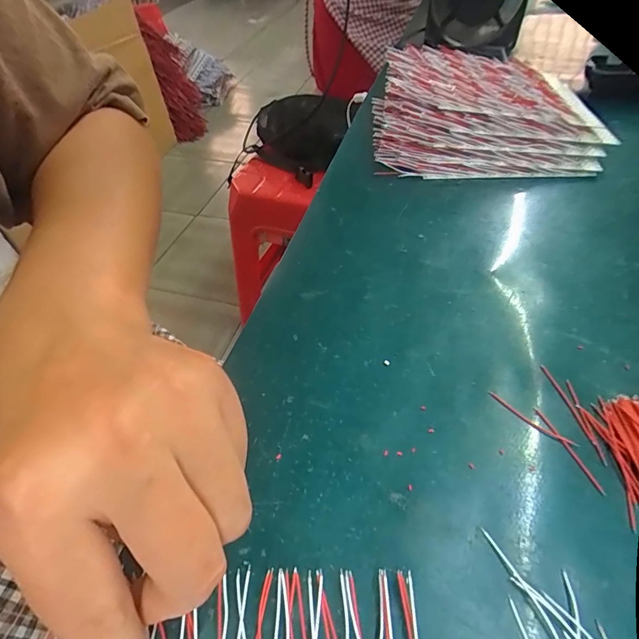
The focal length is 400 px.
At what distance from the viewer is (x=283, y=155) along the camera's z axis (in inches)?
32.83

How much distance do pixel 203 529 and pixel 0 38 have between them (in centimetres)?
23.6

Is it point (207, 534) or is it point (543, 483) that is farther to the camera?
point (543, 483)

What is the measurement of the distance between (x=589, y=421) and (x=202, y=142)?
214.1cm

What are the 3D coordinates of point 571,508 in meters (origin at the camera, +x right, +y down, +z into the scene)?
(0.109, 0.082, 0.176)

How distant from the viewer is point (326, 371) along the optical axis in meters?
0.226

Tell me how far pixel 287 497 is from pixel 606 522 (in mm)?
136

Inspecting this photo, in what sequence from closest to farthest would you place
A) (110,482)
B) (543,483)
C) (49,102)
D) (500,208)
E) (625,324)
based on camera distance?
(110,482), (543,483), (49,102), (625,324), (500,208)

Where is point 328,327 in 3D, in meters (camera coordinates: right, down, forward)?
(0.006, 0.005, 0.246)

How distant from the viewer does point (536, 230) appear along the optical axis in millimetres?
298

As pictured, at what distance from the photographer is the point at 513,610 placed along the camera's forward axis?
15.4 cm

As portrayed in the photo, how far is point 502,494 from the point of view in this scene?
181 mm

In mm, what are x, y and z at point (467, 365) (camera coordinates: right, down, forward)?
(82, 26, 224)

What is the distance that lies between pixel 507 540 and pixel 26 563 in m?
0.169

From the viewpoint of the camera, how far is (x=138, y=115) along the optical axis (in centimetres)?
26.9

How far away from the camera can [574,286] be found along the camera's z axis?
26.0 centimetres

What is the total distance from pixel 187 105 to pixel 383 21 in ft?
4.340

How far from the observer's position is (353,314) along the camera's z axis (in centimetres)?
25.3

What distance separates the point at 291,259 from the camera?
28.9cm

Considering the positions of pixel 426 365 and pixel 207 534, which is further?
pixel 426 365

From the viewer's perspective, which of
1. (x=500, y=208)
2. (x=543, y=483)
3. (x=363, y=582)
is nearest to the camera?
(x=363, y=582)

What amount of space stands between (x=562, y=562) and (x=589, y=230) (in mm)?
230

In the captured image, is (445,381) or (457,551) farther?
(445,381)
